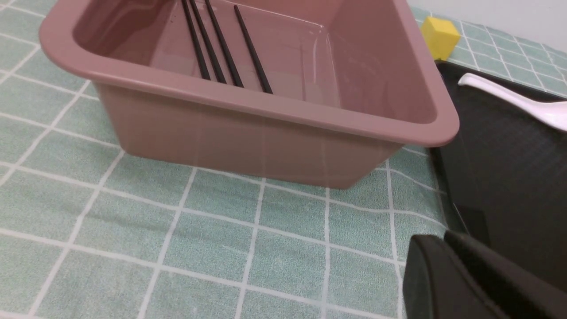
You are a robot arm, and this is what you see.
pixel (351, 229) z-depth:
26.2 cm
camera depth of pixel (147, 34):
31.8 cm
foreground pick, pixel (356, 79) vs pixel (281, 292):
pixel (281, 292)
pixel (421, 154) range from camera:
33.7 cm
